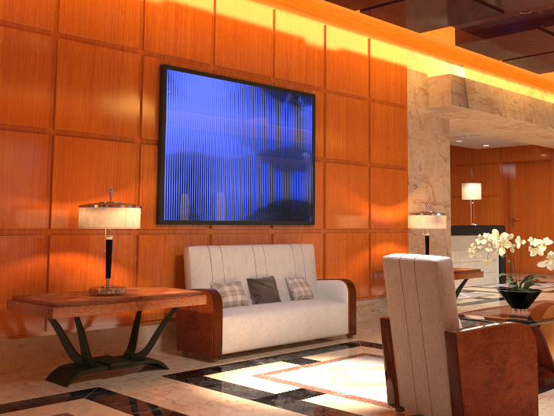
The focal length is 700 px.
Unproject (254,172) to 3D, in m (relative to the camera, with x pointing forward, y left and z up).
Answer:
(7.07, 0.22, 0.36)

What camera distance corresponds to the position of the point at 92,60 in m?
5.91

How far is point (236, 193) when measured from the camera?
22.6ft

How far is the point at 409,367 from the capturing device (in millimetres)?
4081

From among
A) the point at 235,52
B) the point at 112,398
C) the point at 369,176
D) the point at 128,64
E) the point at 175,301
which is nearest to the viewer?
the point at 112,398

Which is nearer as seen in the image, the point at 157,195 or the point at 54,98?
the point at 54,98

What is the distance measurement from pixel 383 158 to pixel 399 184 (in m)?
0.46

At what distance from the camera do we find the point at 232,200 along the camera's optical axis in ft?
22.5

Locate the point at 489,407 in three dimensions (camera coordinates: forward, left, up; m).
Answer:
(3.71, -1.13, -1.06)

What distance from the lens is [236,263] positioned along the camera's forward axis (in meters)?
6.59

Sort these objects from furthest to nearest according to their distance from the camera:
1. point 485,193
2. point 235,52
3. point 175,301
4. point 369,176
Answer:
1. point 485,193
2. point 369,176
3. point 235,52
4. point 175,301

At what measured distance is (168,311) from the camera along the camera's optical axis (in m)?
6.42

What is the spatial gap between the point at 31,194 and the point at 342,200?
3.65 meters

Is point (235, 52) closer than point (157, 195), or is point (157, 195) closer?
point (157, 195)

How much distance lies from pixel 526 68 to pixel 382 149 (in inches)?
98.9

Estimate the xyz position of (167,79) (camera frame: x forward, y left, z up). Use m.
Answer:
(6.36, 1.00, 1.17)

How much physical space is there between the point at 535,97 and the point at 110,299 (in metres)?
8.90

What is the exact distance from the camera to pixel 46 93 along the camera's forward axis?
5.64 metres

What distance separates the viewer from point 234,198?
22.6 ft

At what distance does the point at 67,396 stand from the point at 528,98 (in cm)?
843

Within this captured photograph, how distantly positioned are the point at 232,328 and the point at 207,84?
2.32 meters

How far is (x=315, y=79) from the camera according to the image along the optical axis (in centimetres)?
777

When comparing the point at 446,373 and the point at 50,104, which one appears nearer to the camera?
the point at 446,373
